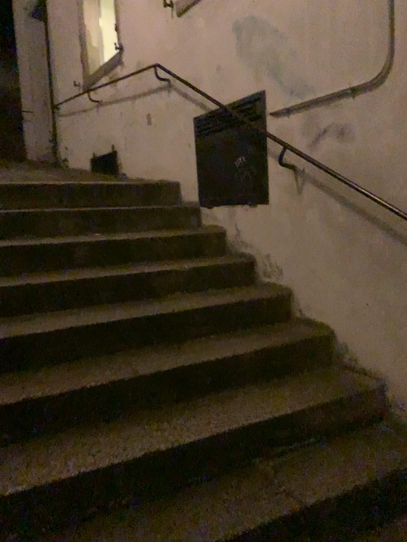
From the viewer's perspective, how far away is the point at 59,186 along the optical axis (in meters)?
3.33

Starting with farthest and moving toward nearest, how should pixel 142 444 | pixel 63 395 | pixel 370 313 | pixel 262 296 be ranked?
pixel 262 296
pixel 370 313
pixel 63 395
pixel 142 444

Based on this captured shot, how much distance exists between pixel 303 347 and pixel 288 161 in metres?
0.99

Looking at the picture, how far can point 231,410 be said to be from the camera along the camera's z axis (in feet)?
6.02

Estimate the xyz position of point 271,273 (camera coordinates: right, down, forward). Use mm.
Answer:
(405, 48, 2658)

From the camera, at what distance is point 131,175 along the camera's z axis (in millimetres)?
4125

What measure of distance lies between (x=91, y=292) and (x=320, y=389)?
1.23m

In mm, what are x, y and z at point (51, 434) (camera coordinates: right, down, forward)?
(-564, 629, 1676)

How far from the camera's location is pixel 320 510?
5.12 feet

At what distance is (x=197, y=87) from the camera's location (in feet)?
10.2

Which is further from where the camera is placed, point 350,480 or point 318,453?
point 318,453

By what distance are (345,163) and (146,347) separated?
4.17 feet

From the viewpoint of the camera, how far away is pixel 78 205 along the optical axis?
3.06 m

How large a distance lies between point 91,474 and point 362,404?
122 cm

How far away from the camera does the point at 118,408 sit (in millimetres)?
1846

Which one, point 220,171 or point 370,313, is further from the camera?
point 220,171

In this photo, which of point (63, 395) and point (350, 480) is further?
point (63, 395)

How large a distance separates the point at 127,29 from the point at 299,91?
8.33ft

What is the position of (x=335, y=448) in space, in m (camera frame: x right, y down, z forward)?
(0.53, 0.74, 1.81)

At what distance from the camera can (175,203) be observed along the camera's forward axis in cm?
338

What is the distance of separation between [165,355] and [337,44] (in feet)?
5.31

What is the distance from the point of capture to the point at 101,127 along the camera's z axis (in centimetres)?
478

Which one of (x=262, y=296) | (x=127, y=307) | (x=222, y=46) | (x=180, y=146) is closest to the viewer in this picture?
(x=127, y=307)
